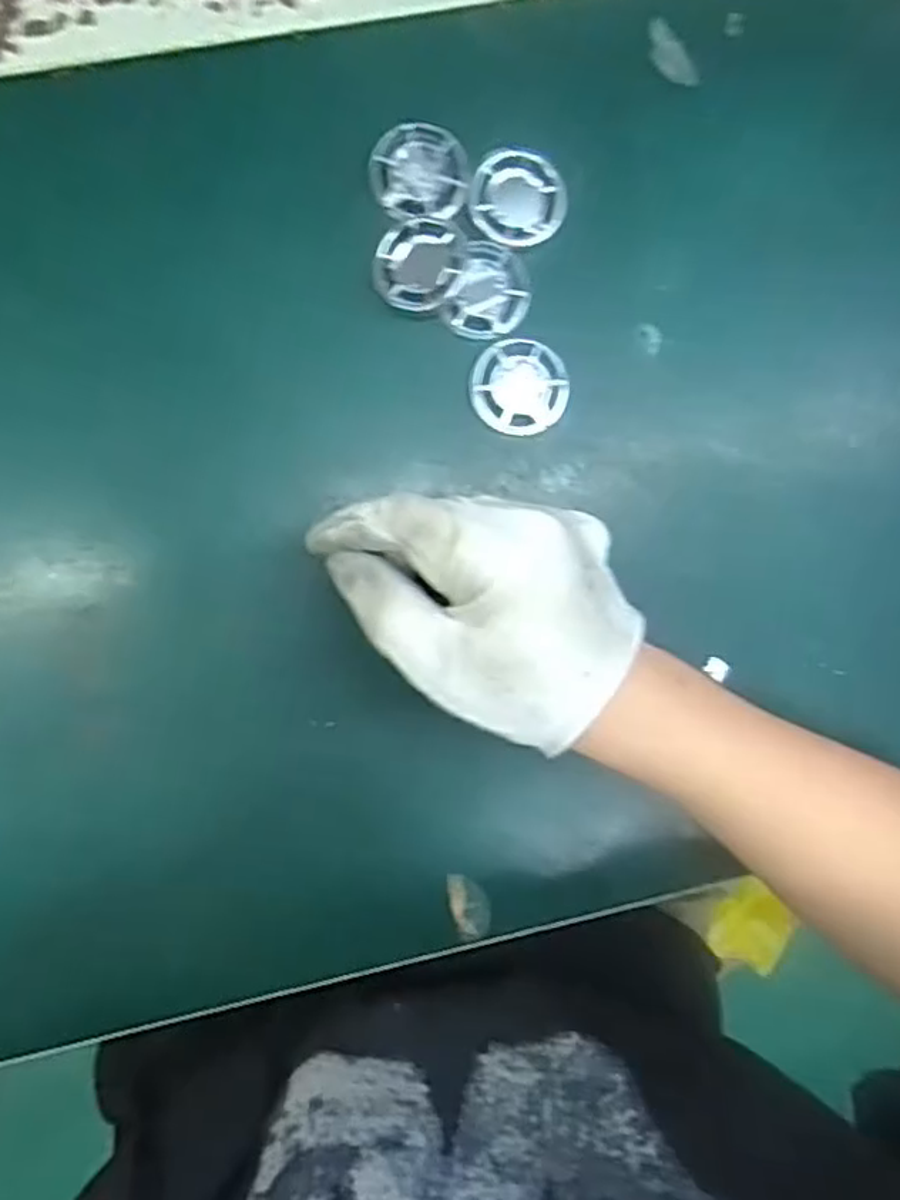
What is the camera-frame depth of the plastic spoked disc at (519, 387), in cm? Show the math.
Edge pixels: (468, 387), (570, 387)
Physical span across the line of sight ~ 4.4 cm
Apparent span = 570 - 468 = 102 px
Focal length ~ 850 px
Depth = focal length * physical span / apparent span = 850 * 4.4 / 102 = 36.7 cm
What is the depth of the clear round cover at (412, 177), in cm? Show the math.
Edge pixels: (368, 171), (469, 171)
Physical span across the line of sight ~ 4.3 cm
Apparent span = 469 - 368 = 101 px
Depth = focal length * physical span / apparent span = 850 * 4.3 / 101 = 36.2 cm
